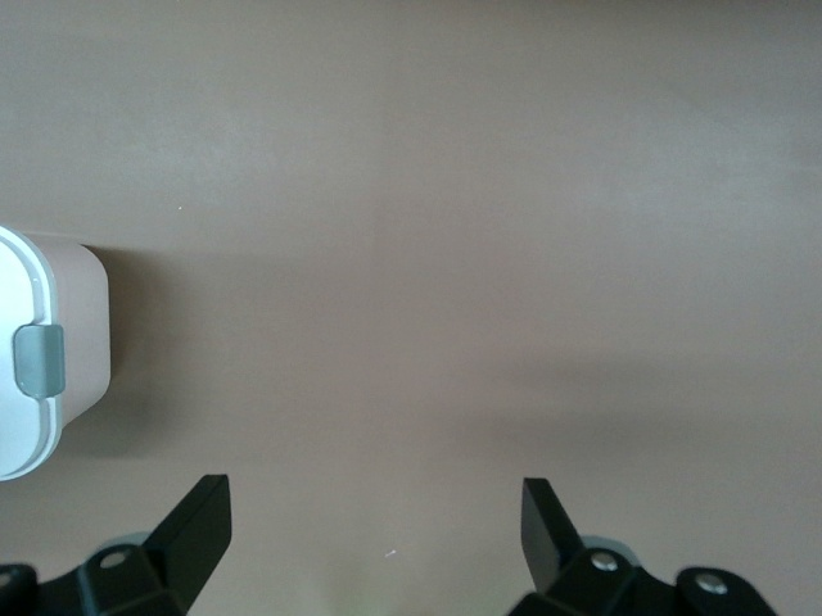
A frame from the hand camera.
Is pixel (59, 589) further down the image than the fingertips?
yes

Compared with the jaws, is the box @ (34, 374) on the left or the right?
left

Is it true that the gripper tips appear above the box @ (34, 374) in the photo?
no

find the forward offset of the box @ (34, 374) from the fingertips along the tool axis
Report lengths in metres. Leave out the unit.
0.268

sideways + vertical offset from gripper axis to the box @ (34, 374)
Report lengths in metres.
left 0.319 / down 0.027

